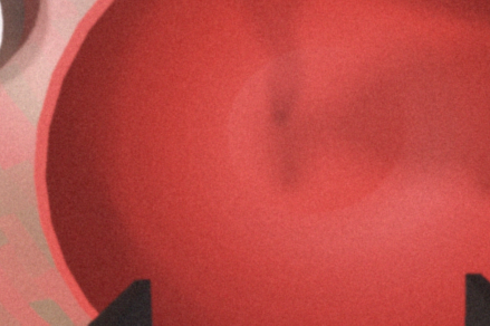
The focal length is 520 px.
How far are the fingers' ends from the bowl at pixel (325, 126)?
A) 27.7 centimetres
B) 9.5 centimetres
C) 16.2 centimetres
=> B) 9.5 centimetres
How much should the hand move in the plane normal to the approach direction to point right at pixel (286, 198)? Measure in cm.
=> Left 0.9 centimetres, up 0.8 centimetres.
fingertips to pixel (286, 198), forward component along the gripper's pointing direction only?
A) 5.6 centimetres
B) 15.7 centimetres
C) 9.4 centimetres
=> C) 9.4 centimetres
